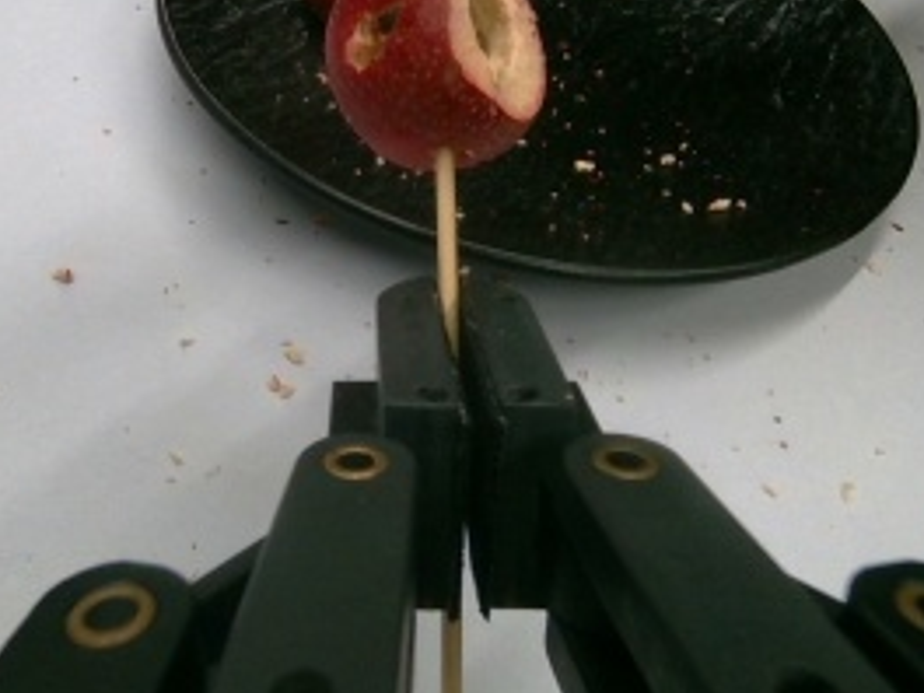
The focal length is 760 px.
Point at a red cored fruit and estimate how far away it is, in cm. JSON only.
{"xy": [435, 68], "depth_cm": 8.3}
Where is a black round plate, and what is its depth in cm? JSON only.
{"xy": [715, 152], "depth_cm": 19.6}
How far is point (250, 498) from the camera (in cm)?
13.8
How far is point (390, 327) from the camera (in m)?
0.092
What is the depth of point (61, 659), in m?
0.053
